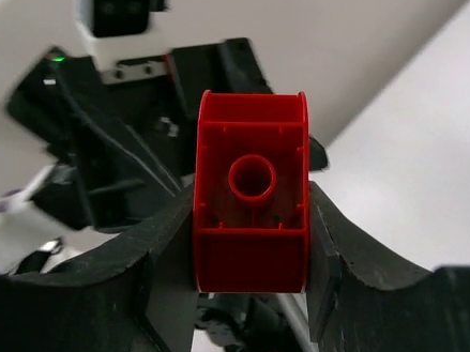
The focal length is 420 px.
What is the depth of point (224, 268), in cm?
11.3
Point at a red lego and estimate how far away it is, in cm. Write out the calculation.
Position in the image: (251, 228)
Opposite edges: (251, 94), (251, 292)
Size in the image = 292 - 94 = 198 px
Actual size: about 5.7 cm
Distance from the camera = focal length * actual size / size in the image = 420 * 5.7 / 198 = 12.1 cm
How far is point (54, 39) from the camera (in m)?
0.694
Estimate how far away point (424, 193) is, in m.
0.559
